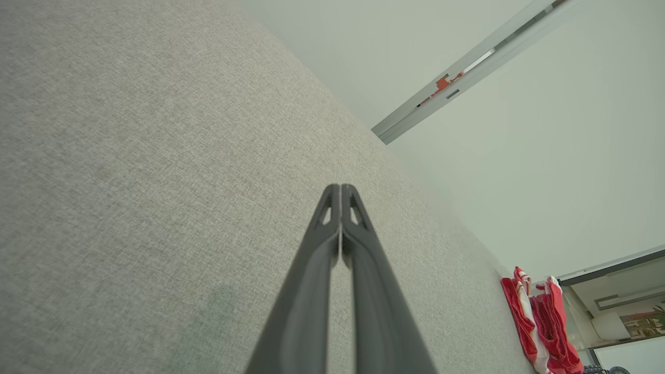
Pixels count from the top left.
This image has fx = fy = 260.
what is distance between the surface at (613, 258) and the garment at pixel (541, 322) Approximately 83.2 cm.
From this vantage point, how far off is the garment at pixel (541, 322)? About 44.5 cm.
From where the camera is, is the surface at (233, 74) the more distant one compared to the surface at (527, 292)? No
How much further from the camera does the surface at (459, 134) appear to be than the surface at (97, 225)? Roughly 60.6 cm.
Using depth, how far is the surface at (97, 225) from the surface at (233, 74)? My estimate is 18.5 cm.
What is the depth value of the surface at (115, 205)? 13.8 cm.
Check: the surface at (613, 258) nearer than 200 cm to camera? Yes
